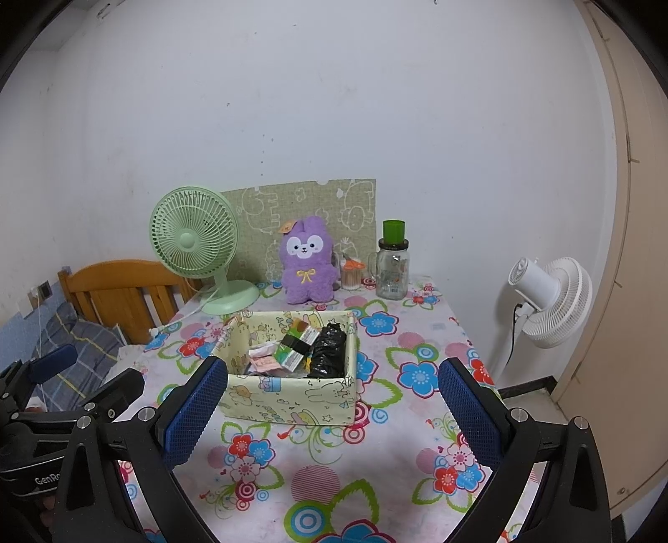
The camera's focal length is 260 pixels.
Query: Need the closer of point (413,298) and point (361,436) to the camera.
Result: Point (361,436).
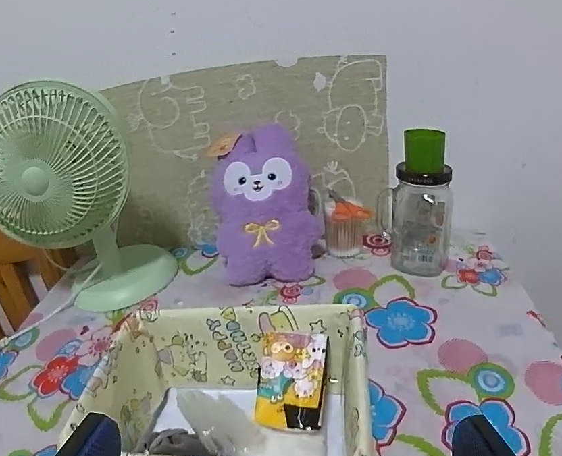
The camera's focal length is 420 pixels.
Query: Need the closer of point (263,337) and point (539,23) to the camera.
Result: Point (263,337).
